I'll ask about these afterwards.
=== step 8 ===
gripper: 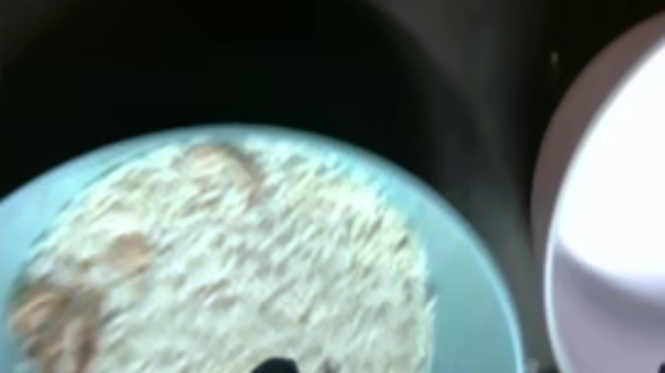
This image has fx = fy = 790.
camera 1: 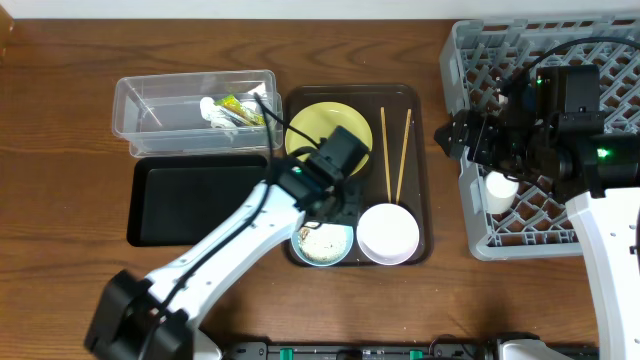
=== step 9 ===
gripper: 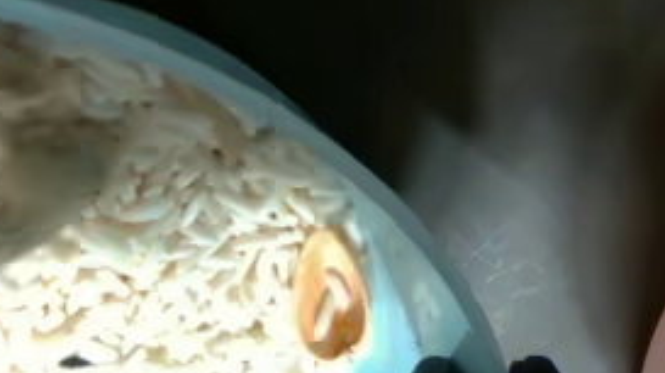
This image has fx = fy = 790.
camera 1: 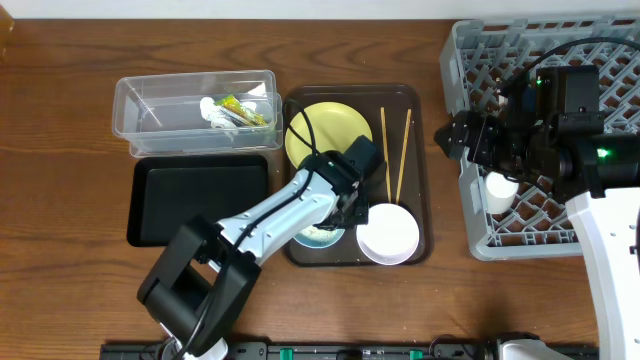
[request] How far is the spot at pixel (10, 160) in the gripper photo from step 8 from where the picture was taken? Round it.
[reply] About 8 in
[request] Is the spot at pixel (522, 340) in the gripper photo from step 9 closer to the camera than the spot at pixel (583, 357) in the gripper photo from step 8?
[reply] Yes
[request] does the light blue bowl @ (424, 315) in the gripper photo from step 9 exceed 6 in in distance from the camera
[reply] No
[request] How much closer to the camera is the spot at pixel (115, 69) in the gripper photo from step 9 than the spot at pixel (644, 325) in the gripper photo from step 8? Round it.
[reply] 4 in
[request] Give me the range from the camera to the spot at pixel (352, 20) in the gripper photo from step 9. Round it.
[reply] About 4 in
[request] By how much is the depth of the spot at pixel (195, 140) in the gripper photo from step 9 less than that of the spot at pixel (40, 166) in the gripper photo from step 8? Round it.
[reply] 3 in
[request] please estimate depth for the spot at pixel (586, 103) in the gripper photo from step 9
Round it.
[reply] About 4 in
